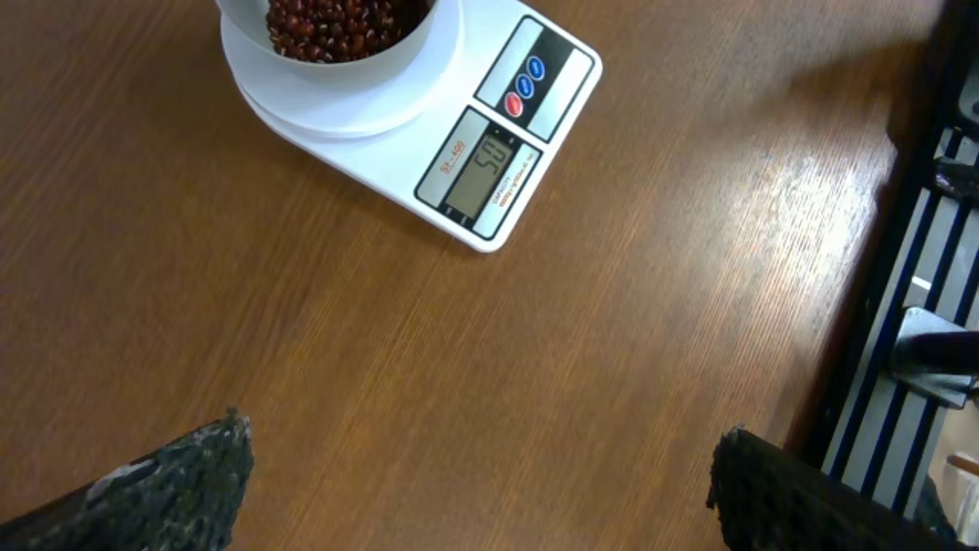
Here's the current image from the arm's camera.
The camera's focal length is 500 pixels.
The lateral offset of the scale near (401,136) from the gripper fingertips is 0.054 metres to the left.
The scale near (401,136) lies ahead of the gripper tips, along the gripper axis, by 0.236 metres.
